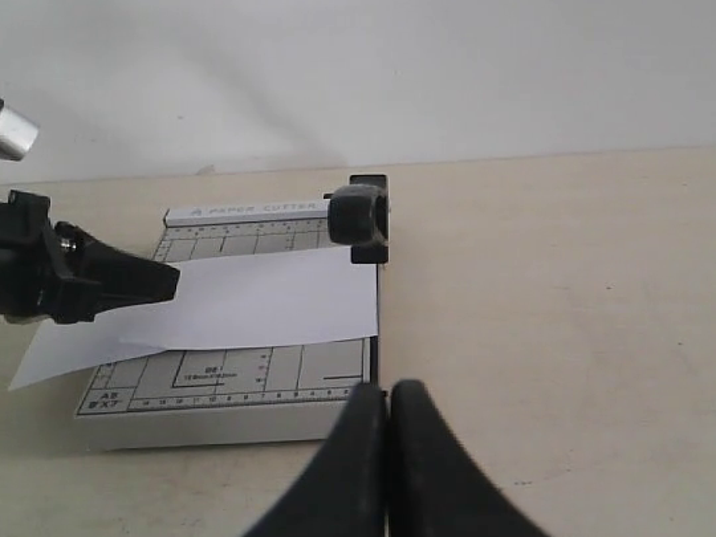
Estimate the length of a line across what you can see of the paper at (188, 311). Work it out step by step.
Physical size ≈ 24.7 cm
Opposite edges: (36, 334), (376, 284)
Size in pixels = √((376 - 36)² + (334 - 284)²) = 344 px
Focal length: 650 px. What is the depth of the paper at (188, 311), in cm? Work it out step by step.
Depth = focal length · physical size / size in pixels = 650 · 24.7 / 344 = 46.7 cm
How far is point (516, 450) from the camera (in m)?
0.397
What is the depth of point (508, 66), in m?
0.631
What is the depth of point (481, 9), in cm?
59.7
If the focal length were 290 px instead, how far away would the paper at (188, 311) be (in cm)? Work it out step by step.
Depth = focal length · physical size / size in pixels = 290 · 24.7 / 344 = 20.8 cm
